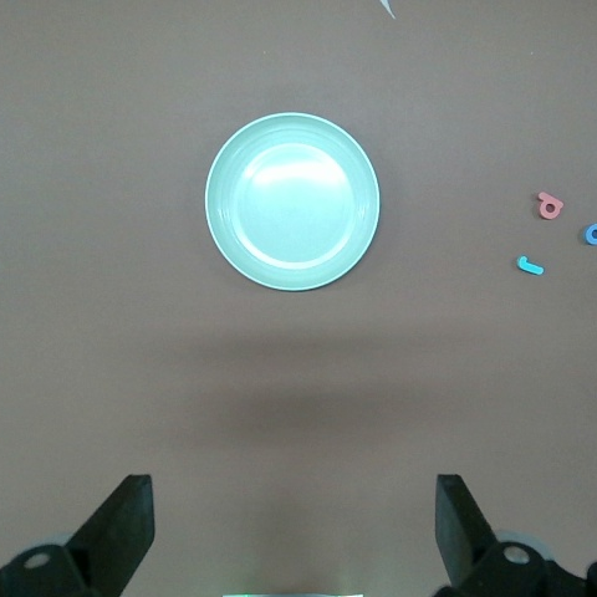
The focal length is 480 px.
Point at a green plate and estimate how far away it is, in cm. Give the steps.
Position in the image: (292, 193)
Edges: (292, 113), (292, 290)
Size in pixels = 290 − 113 = 177 px
True size ≈ 19.7 cm
Distance from the camera = focal length × true size / size in pixels = 480 × 19.7 / 177 = 53.4 cm
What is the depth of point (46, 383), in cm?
60.0
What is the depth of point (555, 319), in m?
0.594
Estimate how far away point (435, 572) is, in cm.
64.8
